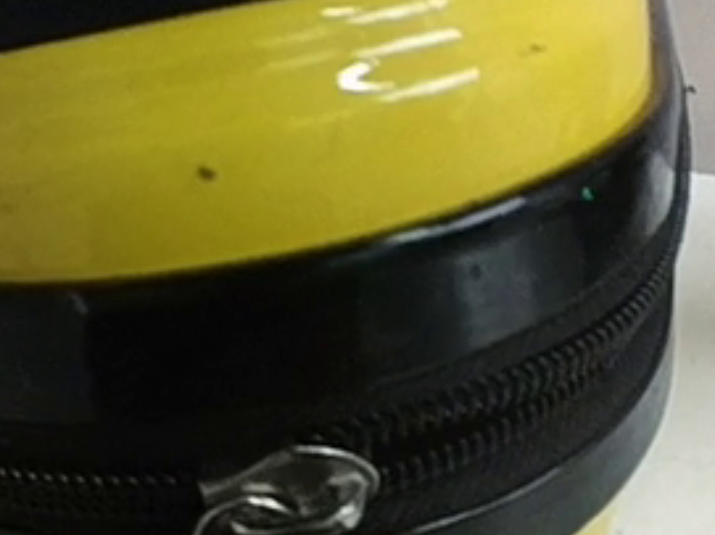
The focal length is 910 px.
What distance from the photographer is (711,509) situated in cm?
23.4

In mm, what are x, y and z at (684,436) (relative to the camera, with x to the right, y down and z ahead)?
(101, 52, 263)

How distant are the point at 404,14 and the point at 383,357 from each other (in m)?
0.028

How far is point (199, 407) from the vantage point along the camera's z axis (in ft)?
0.248

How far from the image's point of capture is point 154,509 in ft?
0.266

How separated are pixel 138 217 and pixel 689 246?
1.114 feet

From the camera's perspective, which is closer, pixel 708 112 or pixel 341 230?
pixel 341 230

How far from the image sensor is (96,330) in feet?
0.242

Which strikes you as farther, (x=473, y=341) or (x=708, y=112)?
(x=708, y=112)

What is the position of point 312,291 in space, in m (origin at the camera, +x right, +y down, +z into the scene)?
(-0.004, 0.002, 0.072)

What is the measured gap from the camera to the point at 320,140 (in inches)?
2.67

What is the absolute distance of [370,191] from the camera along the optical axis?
7.0 cm

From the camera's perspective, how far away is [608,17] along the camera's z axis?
0.077 m

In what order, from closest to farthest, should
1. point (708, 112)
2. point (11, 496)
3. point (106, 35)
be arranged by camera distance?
1. point (106, 35)
2. point (11, 496)
3. point (708, 112)

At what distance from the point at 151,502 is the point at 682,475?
0.675 ft

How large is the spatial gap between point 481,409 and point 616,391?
0.017 meters

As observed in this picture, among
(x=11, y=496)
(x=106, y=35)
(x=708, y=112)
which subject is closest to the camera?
(x=106, y=35)

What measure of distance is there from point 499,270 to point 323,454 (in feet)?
0.072

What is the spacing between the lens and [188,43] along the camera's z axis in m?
0.065

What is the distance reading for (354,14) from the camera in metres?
0.066

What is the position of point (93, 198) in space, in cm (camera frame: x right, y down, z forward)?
(-2.1, -0.5, 7.0)

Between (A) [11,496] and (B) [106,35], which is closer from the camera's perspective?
(B) [106,35]

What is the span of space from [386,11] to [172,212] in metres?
0.023
